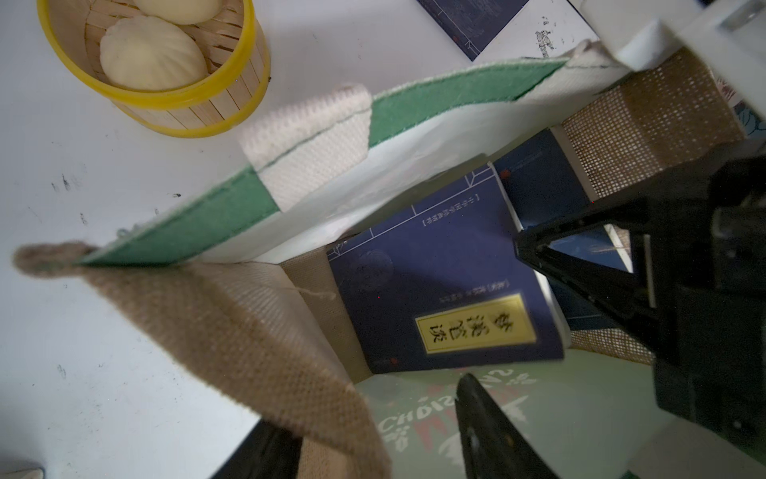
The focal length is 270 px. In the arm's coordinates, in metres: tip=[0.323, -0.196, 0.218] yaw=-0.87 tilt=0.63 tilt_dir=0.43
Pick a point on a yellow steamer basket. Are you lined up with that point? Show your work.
Yellow steamer basket: at (198, 110)
Going straight down, the gripper lands at: (345, 311)
Gap right in the picture ≈ -0.141 m
Gap up in the picture ≈ 0.177 m
Picture right, in the arm's axes = (cos(yaw), sin(yaw)) = (cos(-0.87), sin(-0.87)) = (0.645, -0.764)
Picture up, in the arm's axes = (-sin(yaw), cos(yaw)) = (0.764, 0.645)
Move = gap right × picture right + gap up × picture up = -0.141 × (0.645, -0.764) + 0.177 × (0.764, 0.645) = (0.044, 0.222) m
Goal = tip + move = (0.323, -0.196) + (0.044, 0.222) = (0.367, 0.026) m
Length of the move = √(0.044² + 0.222²) = 0.226 m
Lined up (within 0.02 m)? 0.226 ≥ 0.02, so no
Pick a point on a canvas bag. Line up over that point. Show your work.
Canvas bag: at (448, 113)
Going straight down, the gripper lands at: (345, 311)
Gap right in the picture ≈ 0.025 m
Gap up in the picture ≈ 0.094 m
Picture right, in the arm's axes = (cos(yaw), sin(yaw)) = (cos(-0.87), sin(-0.87)) = (0.645, -0.764)
Picture up, in the arm's axes = (-sin(yaw), cos(yaw)) = (0.764, 0.645)
Move = gap right × picture right + gap up × picture up = 0.025 × (0.645, -0.764) + 0.094 × (0.764, 0.645) = (0.088, 0.042) m
Goal = tip + move = (0.323, -0.196) + (0.088, 0.042) = (0.411, -0.154) m
Length of the move = √(0.088² + 0.042²) = 0.098 m
Lined up to begin with (within 0.02 m)? 0.098 ≥ 0.02, so no
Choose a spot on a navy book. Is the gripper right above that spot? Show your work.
Navy book: at (474, 286)
Going straight down, the gripper lands at: (345, 311)
Gap right in the picture ≈ 0.094 m
Gap up in the picture ≈ 0.028 m
Picture right, in the arm's axes = (cos(yaw), sin(yaw)) = (cos(-0.87), sin(-0.87)) = (0.645, -0.764)
Picture up, in the arm's axes = (-sin(yaw), cos(yaw)) = (0.764, 0.645)
Move = gap right × picture right + gap up × picture up = 0.094 × (0.645, -0.764) + 0.028 × (0.764, 0.645) = (0.082, -0.054) m
Goal = tip + move = (0.323, -0.196) + (0.082, -0.054) = (0.405, -0.250) m
Length of the move = √(0.082² + (-0.054)²) = 0.098 m
Lined up (within 0.02 m)? 0.098 ≥ 0.02, so no
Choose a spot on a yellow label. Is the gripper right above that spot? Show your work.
Yellow label: at (506, 316)
Going straight down, the gripper lands at: (345, 311)
Gap right in the picture ≈ 0.116 m
Gap up in the picture ≈ 0.007 m
Picture right, in the arm's axes = (cos(yaw), sin(yaw)) = (cos(-0.87), sin(-0.87)) = (0.645, -0.764)
Picture up, in the arm's axes = (-sin(yaw), cos(yaw)) = (0.764, 0.645)
Move = gap right × picture right + gap up × picture up = 0.116 × (0.645, -0.764) + 0.007 × (0.764, 0.645) = (0.080, -0.084) m
Goal = tip + move = (0.323, -0.196) + (0.080, -0.084) = (0.403, -0.280) m
Length of the move = √(0.080² + (-0.084)²) = 0.116 m
Lined up (within 0.02 m)? 0.116 ≥ 0.02, so no
